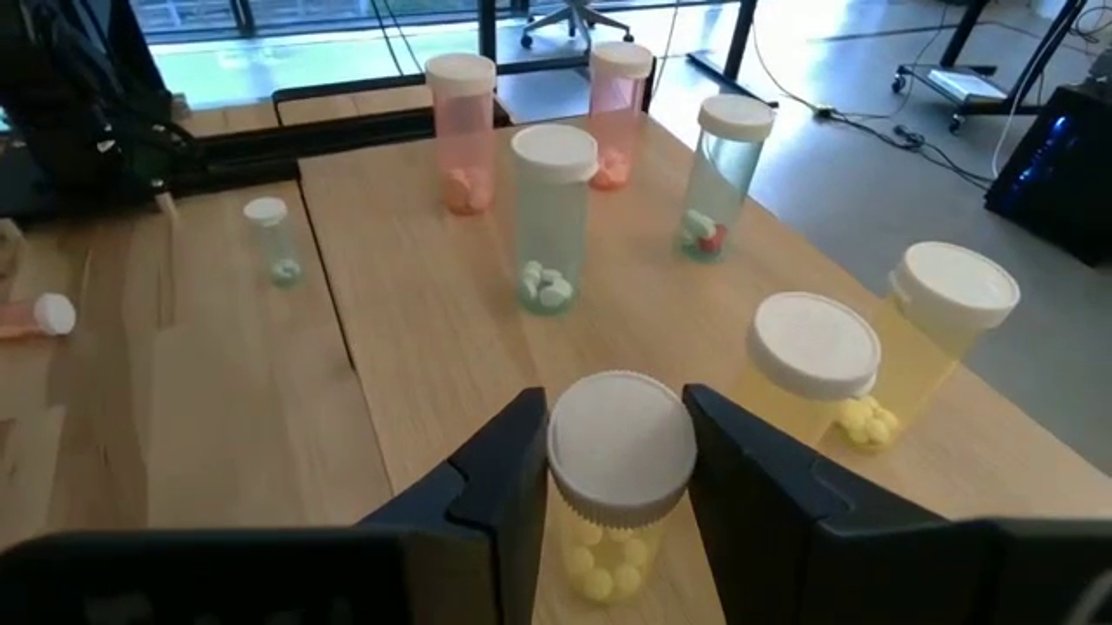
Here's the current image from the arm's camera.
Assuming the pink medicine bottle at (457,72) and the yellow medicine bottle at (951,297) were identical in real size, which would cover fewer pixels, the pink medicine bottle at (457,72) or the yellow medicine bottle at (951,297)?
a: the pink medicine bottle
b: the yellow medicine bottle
a: the pink medicine bottle

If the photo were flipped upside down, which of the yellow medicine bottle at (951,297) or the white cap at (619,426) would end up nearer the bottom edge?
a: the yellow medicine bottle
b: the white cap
a: the yellow medicine bottle

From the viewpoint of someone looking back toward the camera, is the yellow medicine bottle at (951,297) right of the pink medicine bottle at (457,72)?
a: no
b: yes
a: no

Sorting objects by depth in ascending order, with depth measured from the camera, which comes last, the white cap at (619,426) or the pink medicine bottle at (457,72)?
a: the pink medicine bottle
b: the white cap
a: the pink medicine bottle

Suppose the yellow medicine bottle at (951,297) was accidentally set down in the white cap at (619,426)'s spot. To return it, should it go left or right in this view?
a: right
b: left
a: right

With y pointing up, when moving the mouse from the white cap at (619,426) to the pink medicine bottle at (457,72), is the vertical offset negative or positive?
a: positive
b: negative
a: positive

